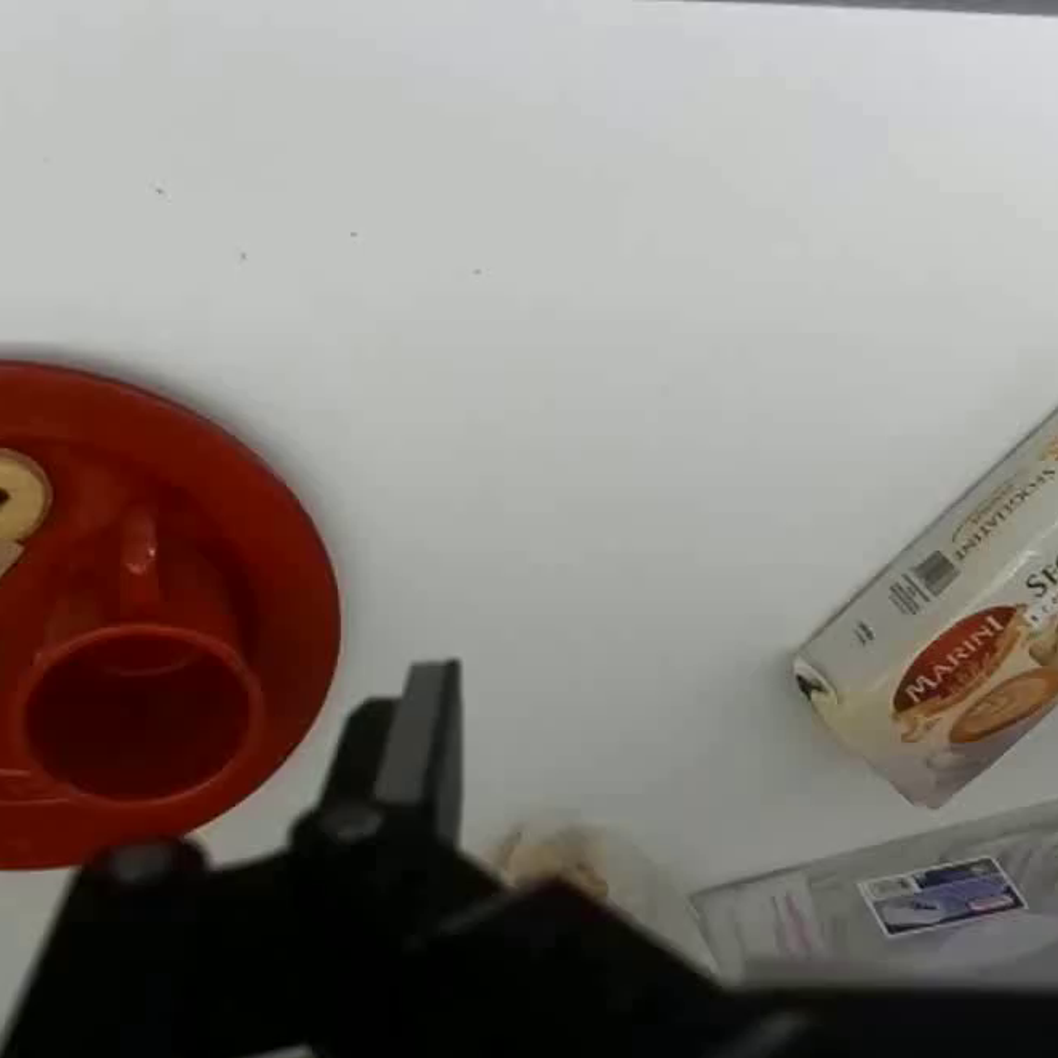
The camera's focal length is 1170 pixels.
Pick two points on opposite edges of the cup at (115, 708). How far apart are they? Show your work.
Physical span ≈ 9.7 cm
Opposite edges: (49, 777), (226, 594)
Span in the image = sqrt((226 - 49)^2 + (777 - 594)^2) = 255 px
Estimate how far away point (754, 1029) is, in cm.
8.2
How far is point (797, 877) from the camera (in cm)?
71.8
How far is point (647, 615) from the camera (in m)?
0.584
